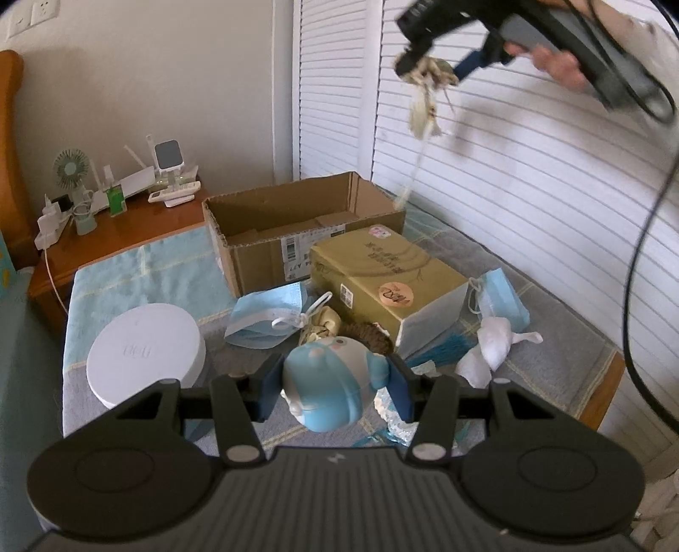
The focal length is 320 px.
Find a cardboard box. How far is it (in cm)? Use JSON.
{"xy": [380, 278], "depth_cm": 27.5}
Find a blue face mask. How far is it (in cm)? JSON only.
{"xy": [496, 297], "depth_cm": 30.4}
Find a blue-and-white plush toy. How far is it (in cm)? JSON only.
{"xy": [333, 378], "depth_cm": 11.8}
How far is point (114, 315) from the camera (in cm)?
30.9
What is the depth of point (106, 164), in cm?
70.3
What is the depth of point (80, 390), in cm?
22.7
